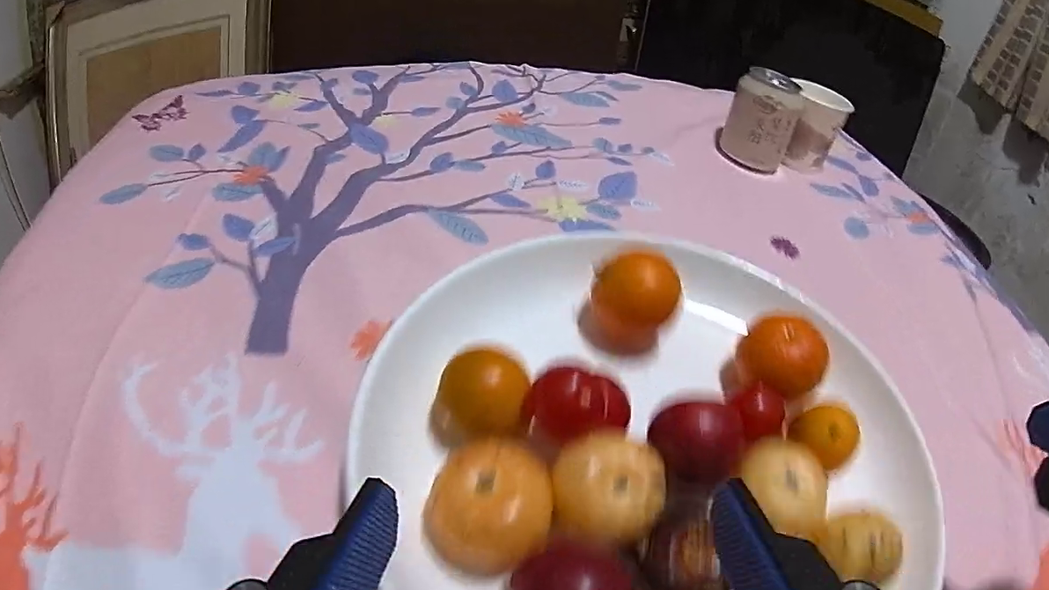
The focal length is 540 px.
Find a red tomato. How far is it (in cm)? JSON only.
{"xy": [578, 401], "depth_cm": 19.2}
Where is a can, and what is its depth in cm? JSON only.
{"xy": [759, 120], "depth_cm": 44.0}
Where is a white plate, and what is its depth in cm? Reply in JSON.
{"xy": [904, 424], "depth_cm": 23.0}
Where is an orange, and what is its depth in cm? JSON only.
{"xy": [635, 289], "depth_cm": 25.0}
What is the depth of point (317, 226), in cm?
30.8
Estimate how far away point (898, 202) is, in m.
0.49
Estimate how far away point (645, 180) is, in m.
0.41
